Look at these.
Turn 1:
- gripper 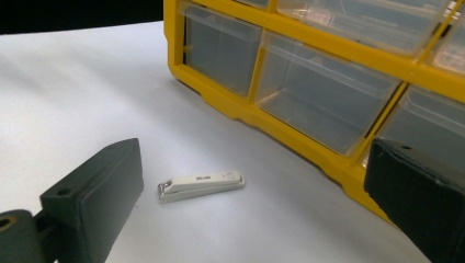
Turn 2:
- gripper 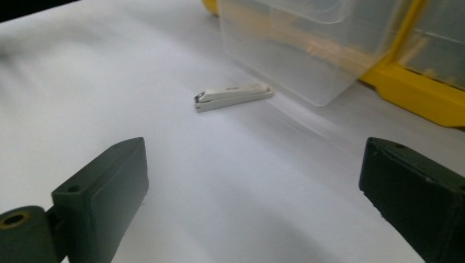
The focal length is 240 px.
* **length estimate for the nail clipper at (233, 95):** 3in.
